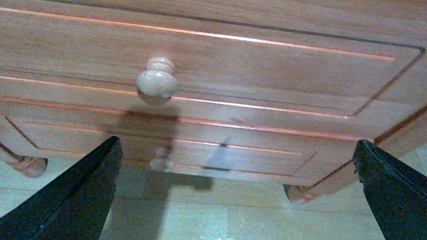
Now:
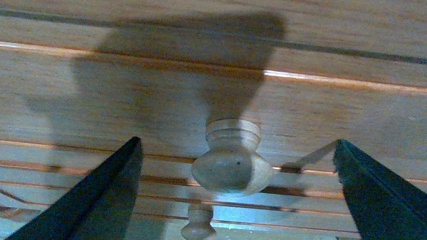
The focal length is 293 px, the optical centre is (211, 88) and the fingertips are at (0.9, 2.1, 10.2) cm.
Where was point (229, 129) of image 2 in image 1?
[156, 61]
